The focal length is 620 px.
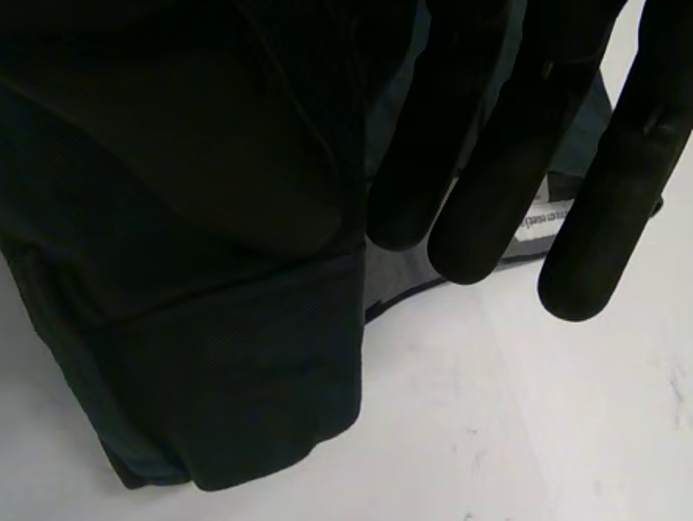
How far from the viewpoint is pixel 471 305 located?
0.874 ft

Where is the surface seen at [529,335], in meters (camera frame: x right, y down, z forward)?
(0.087, 0.036, 0.286)

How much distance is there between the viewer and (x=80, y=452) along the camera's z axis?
0.157 meters

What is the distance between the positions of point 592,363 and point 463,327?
0.100 metres

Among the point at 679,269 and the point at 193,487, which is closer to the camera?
the point at 193,487

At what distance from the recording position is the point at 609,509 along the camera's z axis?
292 mm

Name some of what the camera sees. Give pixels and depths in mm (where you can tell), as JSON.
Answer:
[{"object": "white label", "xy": [540, 226], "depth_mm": 311}, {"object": "shorts", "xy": [205, 323]}]

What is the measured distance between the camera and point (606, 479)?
296mm

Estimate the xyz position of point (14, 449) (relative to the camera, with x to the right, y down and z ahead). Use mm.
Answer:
(-79, 45, 149)

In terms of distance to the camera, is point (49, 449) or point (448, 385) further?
point (448, 385)

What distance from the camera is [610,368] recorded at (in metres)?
0.325

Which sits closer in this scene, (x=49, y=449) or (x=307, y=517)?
(x=49, y=449)

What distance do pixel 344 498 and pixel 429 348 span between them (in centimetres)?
7.0

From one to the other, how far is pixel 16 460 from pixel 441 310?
0.161m

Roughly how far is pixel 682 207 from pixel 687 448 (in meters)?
0.182

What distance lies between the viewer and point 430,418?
23.4 cm

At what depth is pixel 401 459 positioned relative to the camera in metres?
0.220

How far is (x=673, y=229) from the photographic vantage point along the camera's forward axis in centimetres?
42.3
